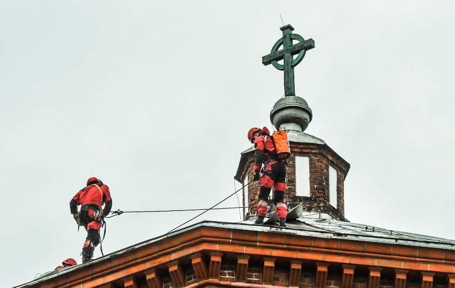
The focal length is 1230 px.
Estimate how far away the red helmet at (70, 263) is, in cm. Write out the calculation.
Edges: (61, 263), (76, 260)
True span ≈ 32.2 cm
Apparent span = √((76 − 61)² + (263 − 260)²) = 15 px
Distance = focal length × true span ÷ apparent span = 1230 × 32.2 ÷ 15 = 2640.4 cm
